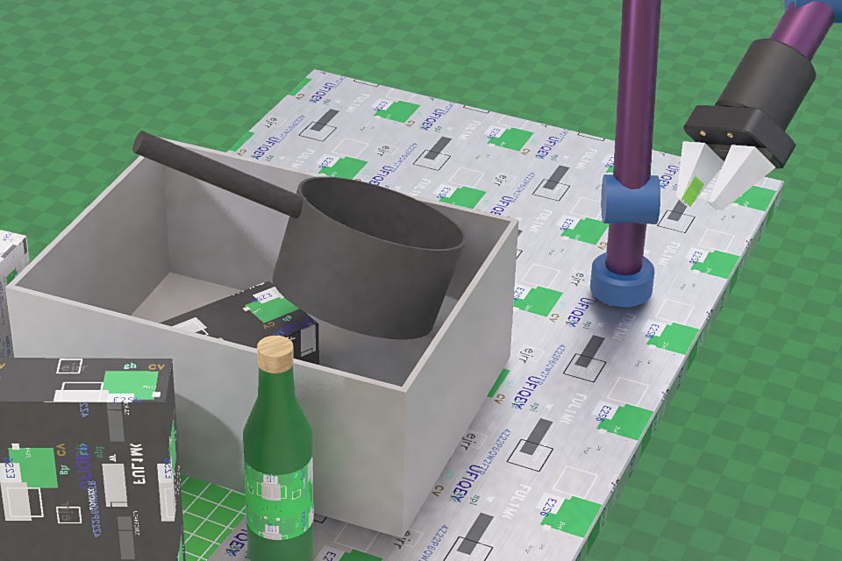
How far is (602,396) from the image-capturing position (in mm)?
1880

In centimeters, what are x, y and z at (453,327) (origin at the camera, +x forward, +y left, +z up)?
(170.0, -3.0, -4.3)

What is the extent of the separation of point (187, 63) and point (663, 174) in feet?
6.196

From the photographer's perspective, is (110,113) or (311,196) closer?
(311,196)

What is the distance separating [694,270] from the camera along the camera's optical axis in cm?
207.1

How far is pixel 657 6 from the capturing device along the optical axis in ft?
6.187

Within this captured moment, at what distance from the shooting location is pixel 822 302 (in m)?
3.253

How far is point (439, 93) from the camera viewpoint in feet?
12.603

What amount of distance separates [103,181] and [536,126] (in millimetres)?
1415

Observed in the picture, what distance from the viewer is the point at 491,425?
1.838m

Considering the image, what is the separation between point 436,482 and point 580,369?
0.772ft

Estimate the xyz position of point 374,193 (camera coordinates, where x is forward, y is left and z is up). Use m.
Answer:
(1.863, 0.047, 0.088)

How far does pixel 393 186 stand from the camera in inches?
86.72

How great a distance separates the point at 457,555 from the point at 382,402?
17.0 cm

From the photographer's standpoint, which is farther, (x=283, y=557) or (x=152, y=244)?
(x=152, y=244)

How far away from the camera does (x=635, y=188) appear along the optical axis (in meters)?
1.942

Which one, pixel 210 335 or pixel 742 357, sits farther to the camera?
pixel 742 357
